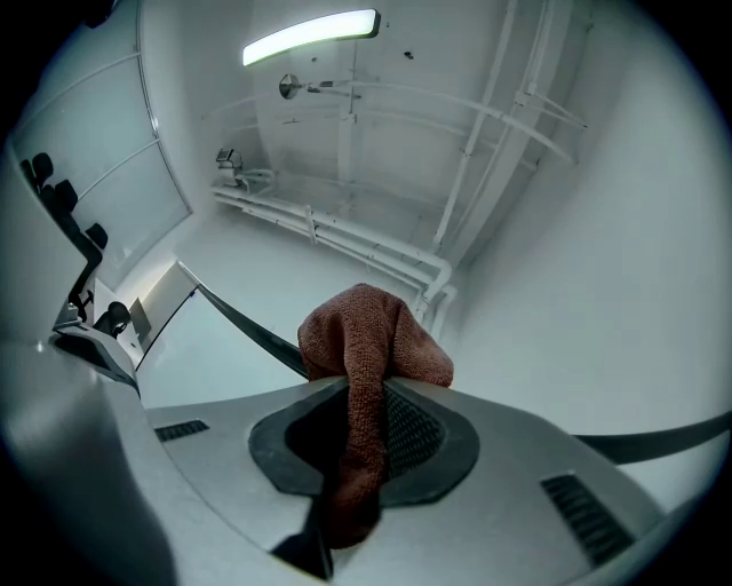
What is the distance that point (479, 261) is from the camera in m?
1.670

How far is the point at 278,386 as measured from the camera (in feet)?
3.829

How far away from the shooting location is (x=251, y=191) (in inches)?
72.57

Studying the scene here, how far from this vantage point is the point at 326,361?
0.111m

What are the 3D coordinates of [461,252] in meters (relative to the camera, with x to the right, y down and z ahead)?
(0.998, -0.432, 1.683)

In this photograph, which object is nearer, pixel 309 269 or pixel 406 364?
pixel 406 364

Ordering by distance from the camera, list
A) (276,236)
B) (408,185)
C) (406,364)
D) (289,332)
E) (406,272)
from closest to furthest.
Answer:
(406,364) → (289,332) → (406,272) → (408,185) → (276,236)

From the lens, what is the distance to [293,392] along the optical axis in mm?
78

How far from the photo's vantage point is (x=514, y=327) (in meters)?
0.795

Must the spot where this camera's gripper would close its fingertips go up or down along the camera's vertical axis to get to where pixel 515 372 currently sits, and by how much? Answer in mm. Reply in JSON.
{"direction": "down", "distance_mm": 338}

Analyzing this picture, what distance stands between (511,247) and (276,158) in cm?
320.1

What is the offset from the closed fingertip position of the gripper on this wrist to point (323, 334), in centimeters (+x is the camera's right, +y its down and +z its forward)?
(-2.3, -2.5, 0.7)

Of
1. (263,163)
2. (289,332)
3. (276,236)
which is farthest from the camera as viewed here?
(263,163)

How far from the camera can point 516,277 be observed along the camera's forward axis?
0.933 meters

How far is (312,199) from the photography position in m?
2.300

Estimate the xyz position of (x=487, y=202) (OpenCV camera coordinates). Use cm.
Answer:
(102.2, -77.4, 119.8)

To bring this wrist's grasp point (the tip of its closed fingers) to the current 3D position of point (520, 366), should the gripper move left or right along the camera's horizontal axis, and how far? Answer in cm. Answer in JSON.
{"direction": "right", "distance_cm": 73.9}

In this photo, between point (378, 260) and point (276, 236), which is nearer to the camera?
point (378, 260)

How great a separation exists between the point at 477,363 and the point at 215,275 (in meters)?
2.658

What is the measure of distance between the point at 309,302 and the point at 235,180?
2287 millimetres

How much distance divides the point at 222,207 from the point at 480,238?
3770mm

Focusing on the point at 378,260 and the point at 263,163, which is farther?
the point at 263,163

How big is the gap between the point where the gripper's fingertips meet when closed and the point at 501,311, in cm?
125.5

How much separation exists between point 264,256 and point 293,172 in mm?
1474

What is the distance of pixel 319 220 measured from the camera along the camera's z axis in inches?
59.21

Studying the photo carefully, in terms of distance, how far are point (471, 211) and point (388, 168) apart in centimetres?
99.4

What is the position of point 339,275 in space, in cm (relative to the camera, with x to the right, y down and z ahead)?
(-28.4, -17.6, 170.4)
